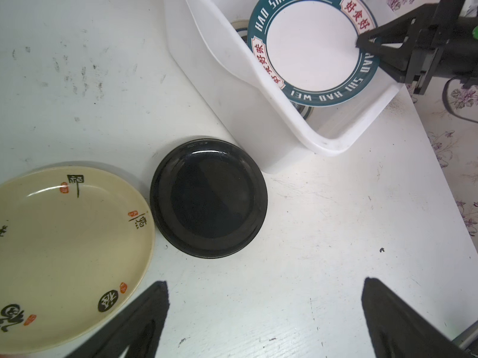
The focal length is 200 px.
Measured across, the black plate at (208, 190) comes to 149 millimetres.
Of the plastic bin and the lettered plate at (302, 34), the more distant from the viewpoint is the lettered plate.
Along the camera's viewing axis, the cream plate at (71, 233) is 206 millimetres out.
